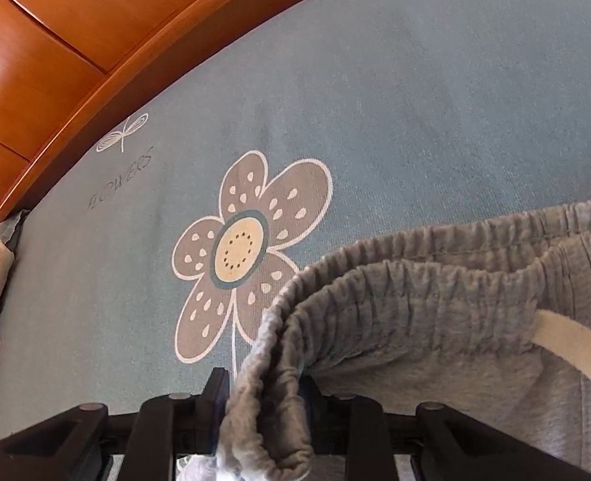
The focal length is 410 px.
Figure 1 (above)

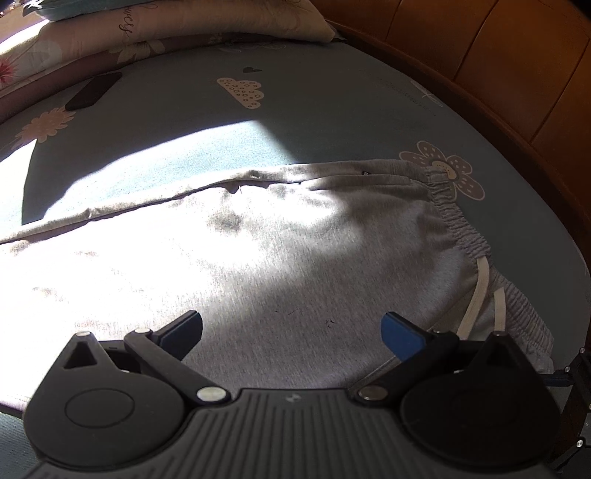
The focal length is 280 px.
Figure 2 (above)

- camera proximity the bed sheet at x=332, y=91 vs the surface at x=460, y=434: the surface at x=460, y=434
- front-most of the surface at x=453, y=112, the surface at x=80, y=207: the surface at x=80, y=207
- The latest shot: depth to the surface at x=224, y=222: 259 mm
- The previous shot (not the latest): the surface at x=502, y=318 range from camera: 121 mm
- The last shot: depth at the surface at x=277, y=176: 296 mm
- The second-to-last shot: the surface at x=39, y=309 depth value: 448 mm
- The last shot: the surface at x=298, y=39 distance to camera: 639 mm
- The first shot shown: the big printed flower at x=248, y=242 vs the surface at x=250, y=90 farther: the surface at x=250, y=90
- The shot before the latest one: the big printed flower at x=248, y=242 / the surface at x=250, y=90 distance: 165 mm
